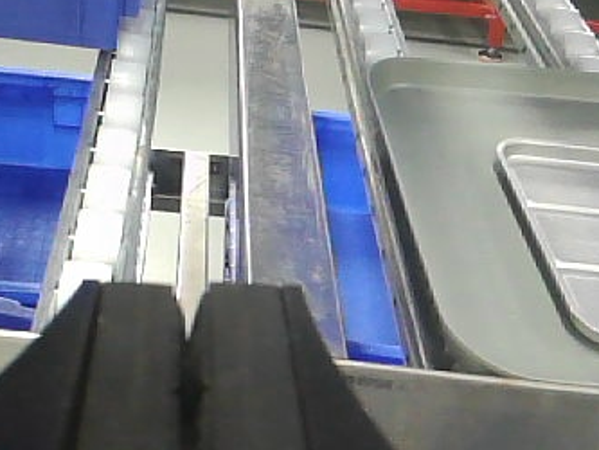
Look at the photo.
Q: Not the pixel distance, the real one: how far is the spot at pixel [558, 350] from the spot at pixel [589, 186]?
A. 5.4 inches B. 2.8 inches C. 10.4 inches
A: A.
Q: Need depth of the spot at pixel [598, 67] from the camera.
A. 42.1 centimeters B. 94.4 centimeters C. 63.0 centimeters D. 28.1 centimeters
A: C.
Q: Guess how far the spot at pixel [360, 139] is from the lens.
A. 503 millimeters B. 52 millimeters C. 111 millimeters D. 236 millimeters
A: A.
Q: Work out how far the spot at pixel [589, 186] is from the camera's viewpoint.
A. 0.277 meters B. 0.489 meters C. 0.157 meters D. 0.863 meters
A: B.
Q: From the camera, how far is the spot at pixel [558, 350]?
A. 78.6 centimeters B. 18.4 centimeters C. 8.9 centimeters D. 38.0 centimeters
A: D.
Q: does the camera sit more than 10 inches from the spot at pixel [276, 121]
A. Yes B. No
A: A.
